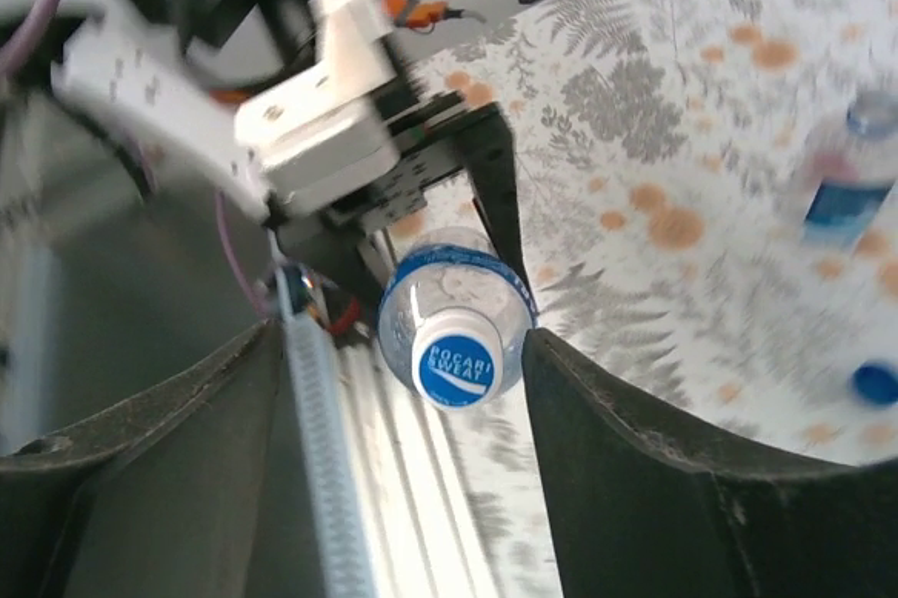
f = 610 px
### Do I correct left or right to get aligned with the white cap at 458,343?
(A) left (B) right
(B) right

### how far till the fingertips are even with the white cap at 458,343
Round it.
1 in

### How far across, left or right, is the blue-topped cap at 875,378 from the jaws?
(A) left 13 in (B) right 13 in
(B) right 13 in

